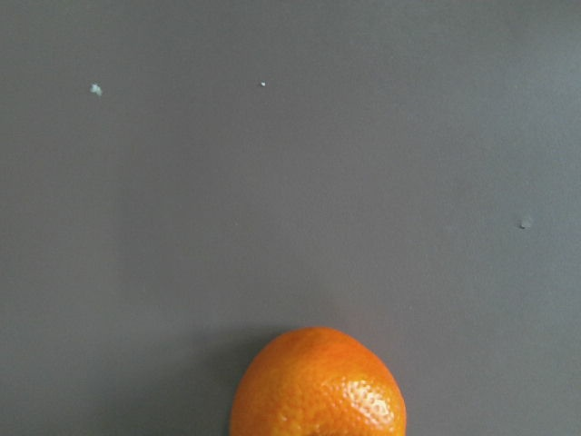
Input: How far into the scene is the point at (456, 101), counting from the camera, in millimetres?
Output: 203 millimetres.
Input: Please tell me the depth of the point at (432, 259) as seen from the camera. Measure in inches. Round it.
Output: 8 inches.
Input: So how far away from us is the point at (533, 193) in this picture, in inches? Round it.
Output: 8 inches.
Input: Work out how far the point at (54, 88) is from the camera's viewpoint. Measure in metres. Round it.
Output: 0.21 metres.
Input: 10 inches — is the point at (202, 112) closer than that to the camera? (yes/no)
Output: Yes.
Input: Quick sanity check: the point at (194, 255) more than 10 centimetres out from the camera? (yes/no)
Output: Yes.
